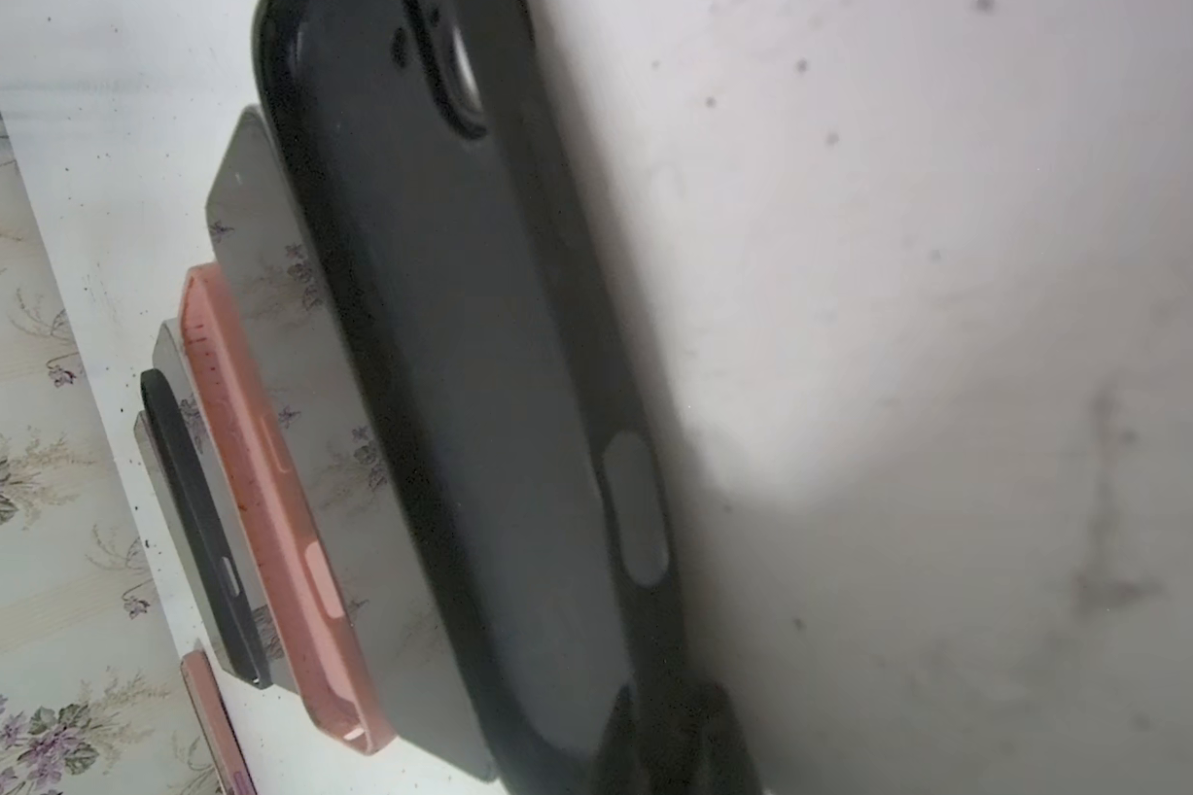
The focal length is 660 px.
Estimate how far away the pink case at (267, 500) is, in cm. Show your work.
True span: about 15.0 cm
Edge pixels: (186, 283), (361, 751)
Span in the image = sqrt((361 - 186)^2 + (751 - 283)^2) = 500 px
Depth = focal length * true span / span in the image = 660 * 15.0 / 500 = 19.8 cm
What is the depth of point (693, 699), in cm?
8.8
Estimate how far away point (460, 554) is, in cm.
13.6
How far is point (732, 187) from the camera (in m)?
0.073
